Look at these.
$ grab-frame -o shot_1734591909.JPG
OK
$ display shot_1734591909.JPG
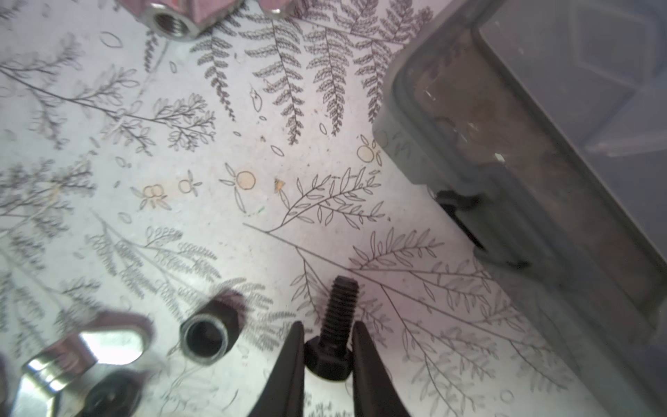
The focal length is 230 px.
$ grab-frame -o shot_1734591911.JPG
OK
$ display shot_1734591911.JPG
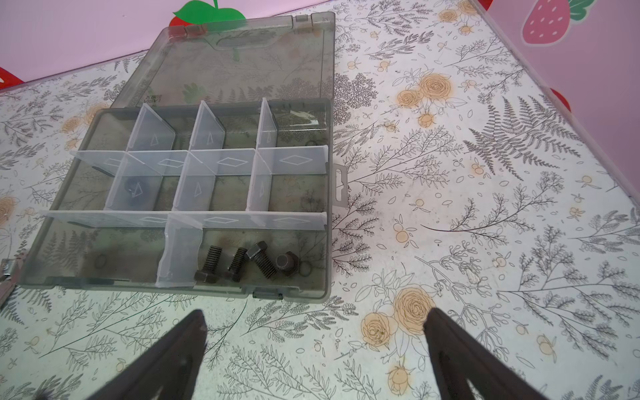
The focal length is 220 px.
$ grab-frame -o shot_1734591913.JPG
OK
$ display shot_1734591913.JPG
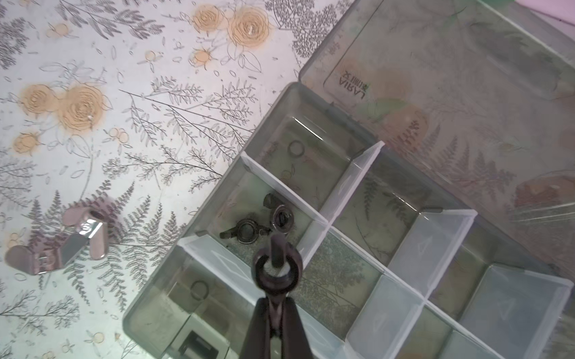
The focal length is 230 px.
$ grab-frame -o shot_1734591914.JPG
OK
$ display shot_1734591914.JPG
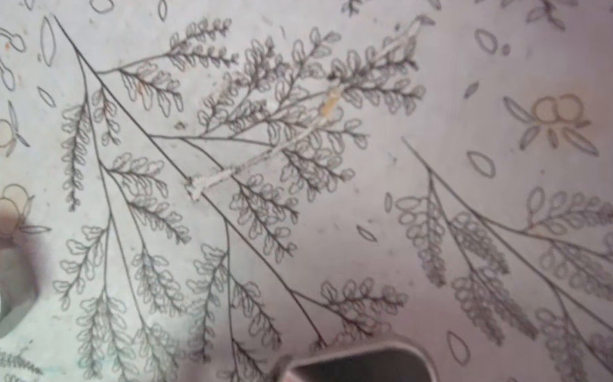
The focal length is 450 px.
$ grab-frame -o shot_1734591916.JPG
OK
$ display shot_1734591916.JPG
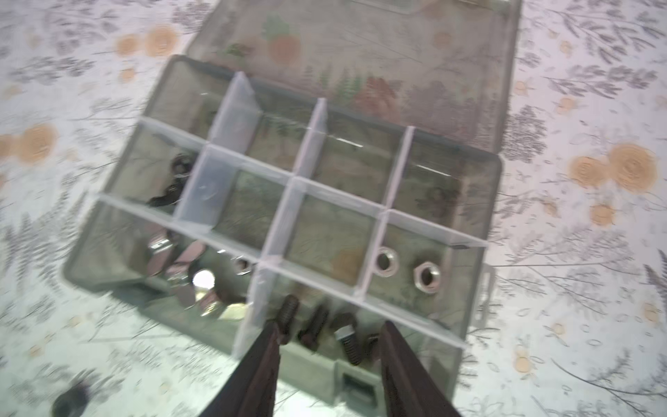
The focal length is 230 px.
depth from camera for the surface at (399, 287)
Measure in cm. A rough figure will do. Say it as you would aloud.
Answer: twenty-one centimetres
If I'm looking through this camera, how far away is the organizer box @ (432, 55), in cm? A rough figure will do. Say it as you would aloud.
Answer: twenty-five centimetres
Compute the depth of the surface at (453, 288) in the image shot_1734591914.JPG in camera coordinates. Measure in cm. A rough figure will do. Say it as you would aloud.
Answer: ten centimetres
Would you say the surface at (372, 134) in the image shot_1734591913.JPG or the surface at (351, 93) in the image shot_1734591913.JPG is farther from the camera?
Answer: the surface at (351, 93) in the image shot_1734591913.JPG
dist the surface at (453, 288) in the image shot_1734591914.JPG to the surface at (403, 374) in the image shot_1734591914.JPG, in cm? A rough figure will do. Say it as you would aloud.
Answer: two centimetres
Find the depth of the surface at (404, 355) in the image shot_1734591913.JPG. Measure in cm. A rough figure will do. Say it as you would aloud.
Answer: twenty centimetres
